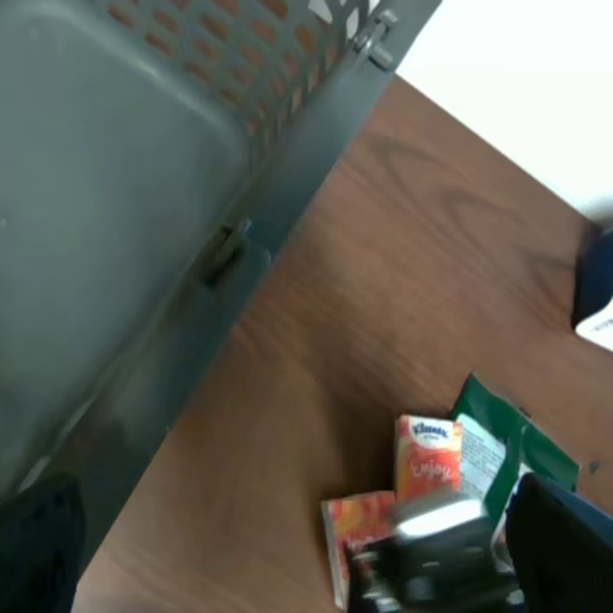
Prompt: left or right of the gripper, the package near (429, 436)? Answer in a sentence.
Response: The lateral correction needed for the package near (429, 436) is to the right.

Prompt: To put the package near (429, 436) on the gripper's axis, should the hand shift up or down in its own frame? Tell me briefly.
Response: Go down.

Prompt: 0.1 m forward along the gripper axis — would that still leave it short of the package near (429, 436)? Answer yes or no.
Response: yes

